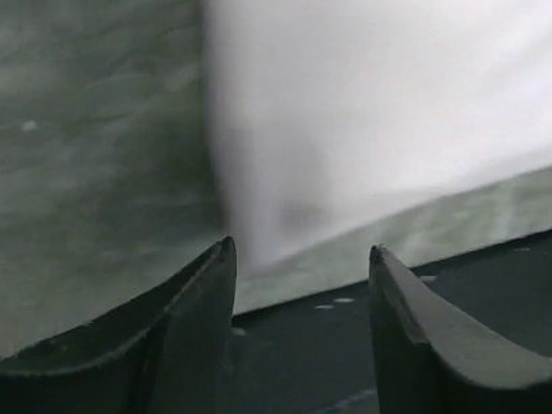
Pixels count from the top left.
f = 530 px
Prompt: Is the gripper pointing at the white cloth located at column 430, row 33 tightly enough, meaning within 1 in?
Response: Nope.

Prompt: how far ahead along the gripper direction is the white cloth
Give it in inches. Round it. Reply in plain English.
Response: The approach-axis offset between the TCP and the white cloth is 4 in.

